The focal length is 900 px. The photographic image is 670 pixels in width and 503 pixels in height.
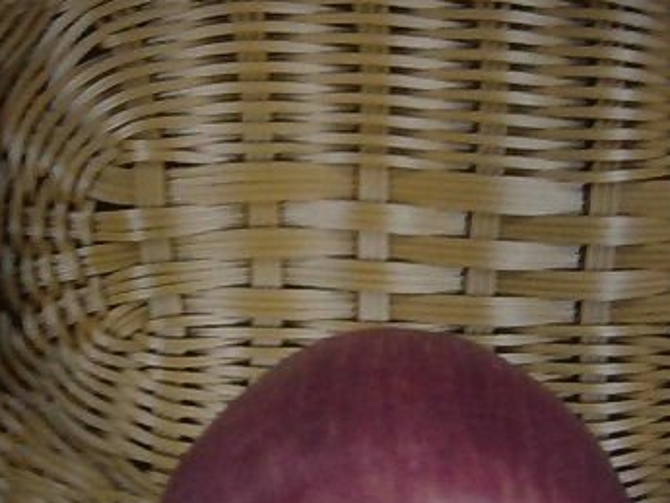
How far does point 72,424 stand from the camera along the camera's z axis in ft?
0.813

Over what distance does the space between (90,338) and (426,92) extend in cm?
11.3

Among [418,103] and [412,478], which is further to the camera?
[418,103]

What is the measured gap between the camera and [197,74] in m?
0.239

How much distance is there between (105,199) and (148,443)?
68mm

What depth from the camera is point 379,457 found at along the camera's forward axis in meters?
0.119

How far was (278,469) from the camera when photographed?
0.122 metres

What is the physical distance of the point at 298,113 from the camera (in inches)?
9.54

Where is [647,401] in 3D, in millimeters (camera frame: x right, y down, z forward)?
(89, 43, 259)

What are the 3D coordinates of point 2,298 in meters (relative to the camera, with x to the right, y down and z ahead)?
(-0.090, 0.013, 0.243)

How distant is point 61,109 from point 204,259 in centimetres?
5.5

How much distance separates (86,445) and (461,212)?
0.121m

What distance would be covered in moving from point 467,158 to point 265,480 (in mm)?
143

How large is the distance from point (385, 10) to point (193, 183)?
0.069 m

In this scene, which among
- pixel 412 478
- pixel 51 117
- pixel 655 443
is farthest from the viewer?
pixel 655 443

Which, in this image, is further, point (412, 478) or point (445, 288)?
point (445, 288)

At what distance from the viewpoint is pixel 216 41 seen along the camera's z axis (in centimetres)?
24.0

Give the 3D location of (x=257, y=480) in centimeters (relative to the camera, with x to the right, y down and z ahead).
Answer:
(-1.0, 3.1, 12.2)

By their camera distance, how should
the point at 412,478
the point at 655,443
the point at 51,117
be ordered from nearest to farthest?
the point at 412,478, the point at 51,117, the point at 655,443

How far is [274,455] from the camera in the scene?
0.124 metres

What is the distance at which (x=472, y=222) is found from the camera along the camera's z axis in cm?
24.6

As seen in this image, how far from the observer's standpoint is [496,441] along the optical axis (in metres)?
0.123

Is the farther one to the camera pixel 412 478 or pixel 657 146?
pixel 657 146
